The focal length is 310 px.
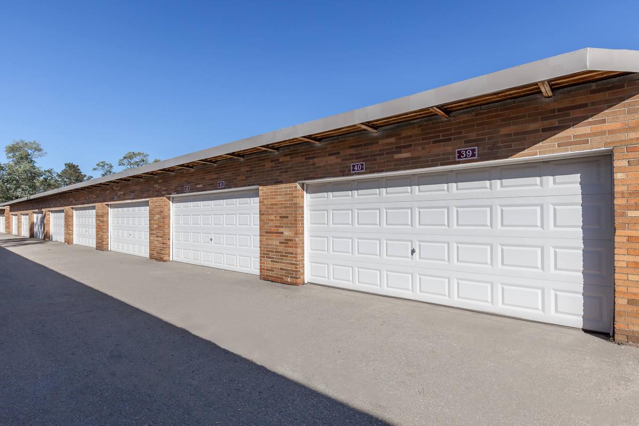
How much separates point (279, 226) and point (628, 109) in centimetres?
612

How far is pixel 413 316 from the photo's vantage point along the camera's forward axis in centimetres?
491

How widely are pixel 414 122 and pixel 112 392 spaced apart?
545cm

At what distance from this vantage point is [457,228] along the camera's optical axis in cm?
521

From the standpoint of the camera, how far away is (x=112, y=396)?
281cm

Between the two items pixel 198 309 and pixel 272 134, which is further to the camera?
pixel 272 134

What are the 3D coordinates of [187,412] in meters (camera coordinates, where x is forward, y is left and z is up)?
(2.59, 1.09, -1.66)

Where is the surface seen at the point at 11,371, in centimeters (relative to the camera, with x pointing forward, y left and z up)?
(327, 322, -167)

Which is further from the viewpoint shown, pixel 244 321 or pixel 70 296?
pixel 70 296

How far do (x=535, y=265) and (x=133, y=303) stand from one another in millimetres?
6819

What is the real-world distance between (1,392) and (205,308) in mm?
2752

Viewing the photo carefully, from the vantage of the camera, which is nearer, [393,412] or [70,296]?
[393,412]

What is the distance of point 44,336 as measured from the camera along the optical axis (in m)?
4.27

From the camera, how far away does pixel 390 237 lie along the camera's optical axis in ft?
19.5

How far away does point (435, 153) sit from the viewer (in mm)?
5238

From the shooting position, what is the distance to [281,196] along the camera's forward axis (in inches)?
289

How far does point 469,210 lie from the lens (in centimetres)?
511

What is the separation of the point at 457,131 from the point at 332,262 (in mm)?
3562

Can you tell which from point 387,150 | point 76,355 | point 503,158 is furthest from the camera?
point 387,150

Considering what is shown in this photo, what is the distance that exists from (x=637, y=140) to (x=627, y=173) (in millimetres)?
404

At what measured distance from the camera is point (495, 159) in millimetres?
4699

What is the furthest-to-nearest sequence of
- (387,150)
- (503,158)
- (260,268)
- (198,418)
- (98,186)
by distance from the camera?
(98,186), (260,268), (387,150), (503,158), (198,418)

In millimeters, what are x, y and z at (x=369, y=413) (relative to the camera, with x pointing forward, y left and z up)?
(2555, -413, -1644)
